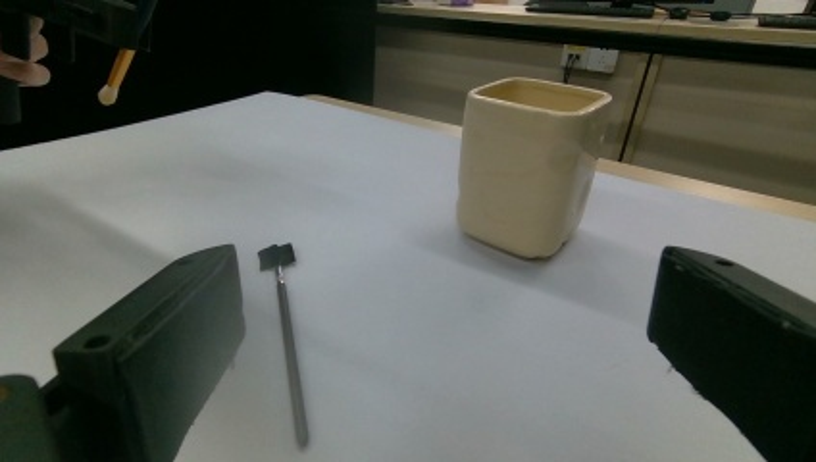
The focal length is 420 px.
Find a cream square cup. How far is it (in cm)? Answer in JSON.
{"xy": [534, 162], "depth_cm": 26.1}
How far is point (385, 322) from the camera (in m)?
0.249
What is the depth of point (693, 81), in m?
1.244
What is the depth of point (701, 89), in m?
1.240
